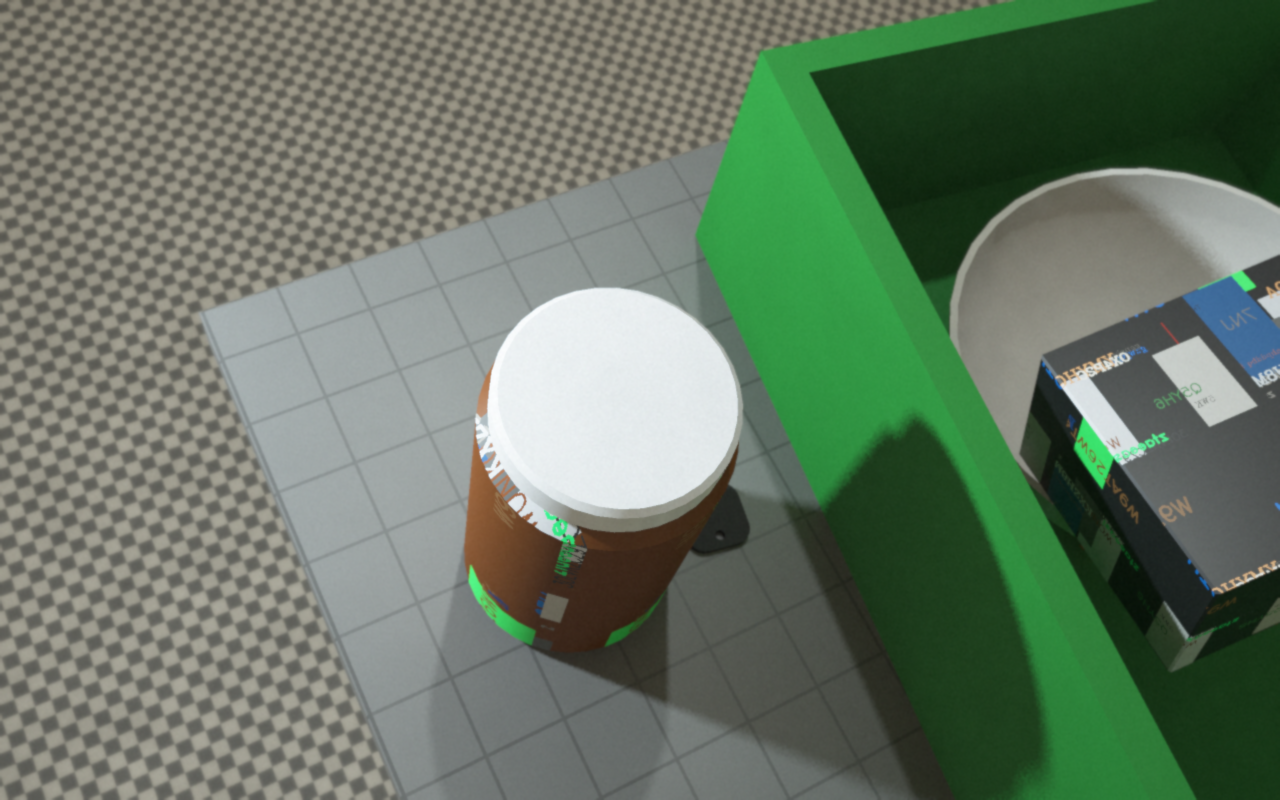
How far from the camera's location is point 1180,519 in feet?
1.186

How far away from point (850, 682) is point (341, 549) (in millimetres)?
200

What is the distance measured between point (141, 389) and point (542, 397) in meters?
1.198

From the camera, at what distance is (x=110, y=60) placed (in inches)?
62.86

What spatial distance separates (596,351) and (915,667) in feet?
0.635

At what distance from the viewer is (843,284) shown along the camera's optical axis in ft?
1.403

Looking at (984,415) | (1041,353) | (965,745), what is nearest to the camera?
(984,415)

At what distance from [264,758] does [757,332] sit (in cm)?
94.9

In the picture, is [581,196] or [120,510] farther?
[120,510]

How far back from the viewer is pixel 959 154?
541mm

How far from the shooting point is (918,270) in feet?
1.815

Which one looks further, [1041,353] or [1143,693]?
[1041,353]

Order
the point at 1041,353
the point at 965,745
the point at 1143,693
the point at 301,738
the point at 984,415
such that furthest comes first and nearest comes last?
the point at 301,738, the point at 1041,353, the point at 1143,693, the point at 965,745, the point at 984,415

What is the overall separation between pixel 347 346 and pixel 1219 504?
0.325 m

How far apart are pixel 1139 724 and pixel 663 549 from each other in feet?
0.478

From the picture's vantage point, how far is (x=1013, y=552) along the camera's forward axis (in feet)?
1.219

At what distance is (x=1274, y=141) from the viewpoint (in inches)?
23.19

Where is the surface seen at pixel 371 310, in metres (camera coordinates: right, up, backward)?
(-0.111, 0.037, -0.503)

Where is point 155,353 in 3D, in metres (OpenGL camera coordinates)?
(-0.570, 0.055, -1.427)

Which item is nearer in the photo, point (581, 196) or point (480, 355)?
point (480, 355)

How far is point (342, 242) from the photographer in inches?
60.34

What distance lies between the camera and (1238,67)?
0.568m

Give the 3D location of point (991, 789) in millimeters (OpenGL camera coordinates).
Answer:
(123, -136, -425)
